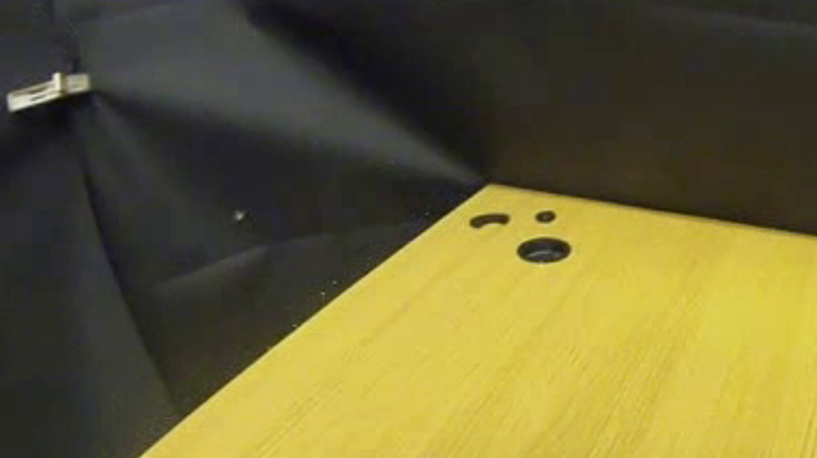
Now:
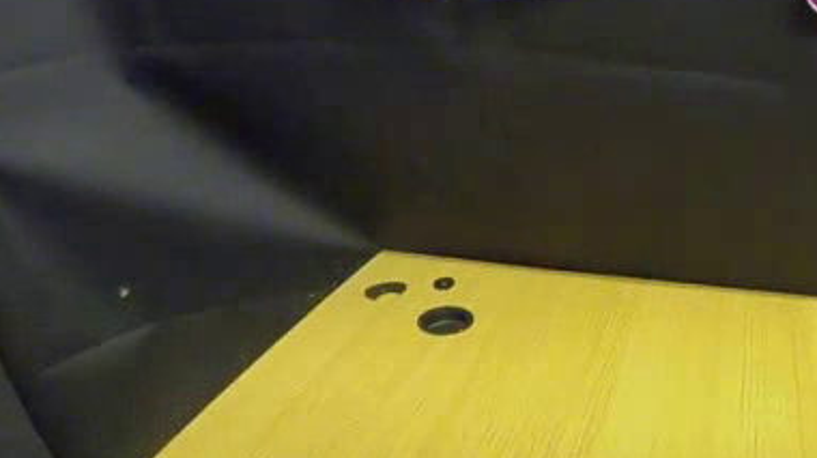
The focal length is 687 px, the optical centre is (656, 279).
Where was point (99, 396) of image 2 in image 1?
[207, 311]
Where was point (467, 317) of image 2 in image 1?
[564, 249]
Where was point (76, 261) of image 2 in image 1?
[190, 188]
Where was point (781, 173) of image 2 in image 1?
out of view
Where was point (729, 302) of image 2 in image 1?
out of view
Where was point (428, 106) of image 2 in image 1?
[537, 51]
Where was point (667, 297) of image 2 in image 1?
[759, 245]
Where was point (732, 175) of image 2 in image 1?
out of view
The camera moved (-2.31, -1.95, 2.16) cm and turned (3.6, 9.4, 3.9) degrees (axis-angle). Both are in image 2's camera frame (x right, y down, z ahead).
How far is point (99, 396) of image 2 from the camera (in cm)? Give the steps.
Match in image 1: (207, 311)
Lens distortion: too large to triangulate
Depth ≈ 59.5 cm
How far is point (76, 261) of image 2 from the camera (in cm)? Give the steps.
Match in image 1: (190, 188)
Lens distortion: too large to triangulate
Depth ≈ 55.8 cm
